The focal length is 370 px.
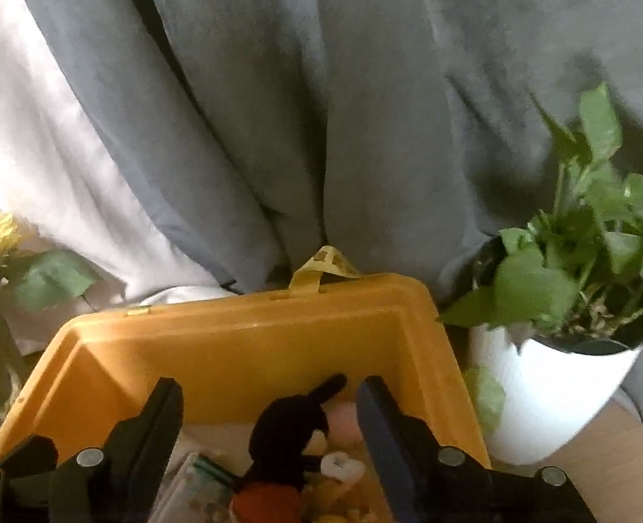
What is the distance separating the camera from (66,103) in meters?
0.30

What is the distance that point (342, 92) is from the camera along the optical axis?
215 mm

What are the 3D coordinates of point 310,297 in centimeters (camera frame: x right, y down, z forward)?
(-0.8, 2.4, 25.2)

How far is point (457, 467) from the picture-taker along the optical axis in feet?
0.24

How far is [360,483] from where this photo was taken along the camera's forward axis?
22.6cm

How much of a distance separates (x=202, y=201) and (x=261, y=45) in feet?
0.45

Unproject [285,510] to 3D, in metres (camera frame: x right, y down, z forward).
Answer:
(-0.016, 0.145, 0.183)

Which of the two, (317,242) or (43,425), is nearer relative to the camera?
(43,425)

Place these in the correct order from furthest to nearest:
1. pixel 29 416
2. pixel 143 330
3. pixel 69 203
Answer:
1. pixel 69 203
2. pixel 143 330
3. pixel 29 416

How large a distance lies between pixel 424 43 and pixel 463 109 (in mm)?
124

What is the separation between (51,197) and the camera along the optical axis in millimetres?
285

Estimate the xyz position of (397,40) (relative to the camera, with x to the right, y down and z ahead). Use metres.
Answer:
(0.050, -0.133, 0.195)

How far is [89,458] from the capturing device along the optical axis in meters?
0.06

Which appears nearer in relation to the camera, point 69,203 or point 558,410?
point 558,410

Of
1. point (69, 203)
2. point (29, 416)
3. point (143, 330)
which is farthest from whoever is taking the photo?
point (69, 203)

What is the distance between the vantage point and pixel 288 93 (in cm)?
27.3

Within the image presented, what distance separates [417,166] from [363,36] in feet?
0.32

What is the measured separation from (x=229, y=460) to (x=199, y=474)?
64mm

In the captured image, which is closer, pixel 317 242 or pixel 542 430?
pixel 542 430

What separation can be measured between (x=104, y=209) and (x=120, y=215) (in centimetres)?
2.2

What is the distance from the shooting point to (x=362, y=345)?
263 millimetres

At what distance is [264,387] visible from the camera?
283mm
